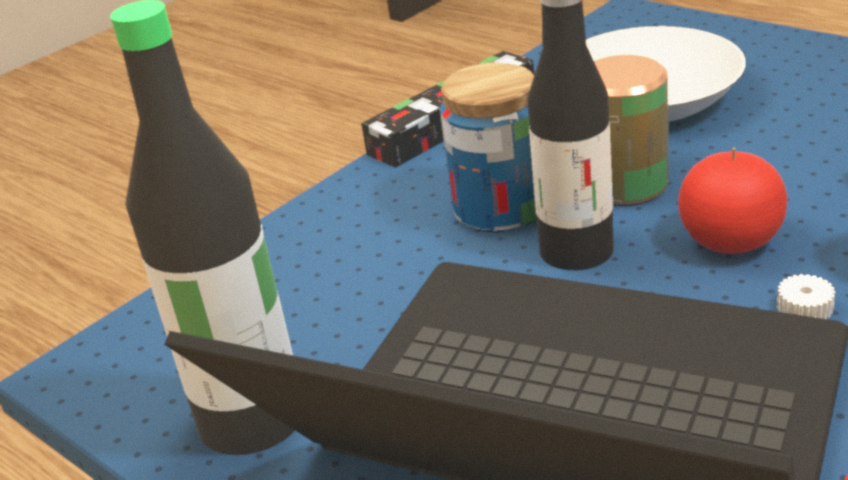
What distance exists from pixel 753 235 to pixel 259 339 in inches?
14.88

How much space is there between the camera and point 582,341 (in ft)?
2.548

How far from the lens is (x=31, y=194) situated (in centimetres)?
260.9

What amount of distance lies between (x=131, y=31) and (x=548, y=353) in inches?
13.99

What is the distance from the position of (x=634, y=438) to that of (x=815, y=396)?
0.283 metres

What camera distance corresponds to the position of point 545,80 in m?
0.796

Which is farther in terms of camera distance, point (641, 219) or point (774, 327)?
point (641, 219)

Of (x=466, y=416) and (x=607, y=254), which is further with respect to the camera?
(x=607, y=254)

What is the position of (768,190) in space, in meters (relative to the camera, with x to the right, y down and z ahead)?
(0.256, -0.037, 0.819)

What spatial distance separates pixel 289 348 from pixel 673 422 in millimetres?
255

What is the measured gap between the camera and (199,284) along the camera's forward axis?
664 mm

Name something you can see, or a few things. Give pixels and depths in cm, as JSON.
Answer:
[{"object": "bottle", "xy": [197, 233], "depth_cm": 64.5}, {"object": "can", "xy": [637, 127], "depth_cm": 89.4}]

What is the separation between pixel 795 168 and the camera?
0.955 metres

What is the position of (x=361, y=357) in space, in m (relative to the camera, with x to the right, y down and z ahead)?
(-0.046, 0.087, 0.812)

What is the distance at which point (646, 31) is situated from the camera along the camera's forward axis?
1.138 metres

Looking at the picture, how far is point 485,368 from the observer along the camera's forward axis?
0.764 meters

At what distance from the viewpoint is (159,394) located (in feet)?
2.642

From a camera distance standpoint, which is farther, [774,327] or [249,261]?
[774,327]
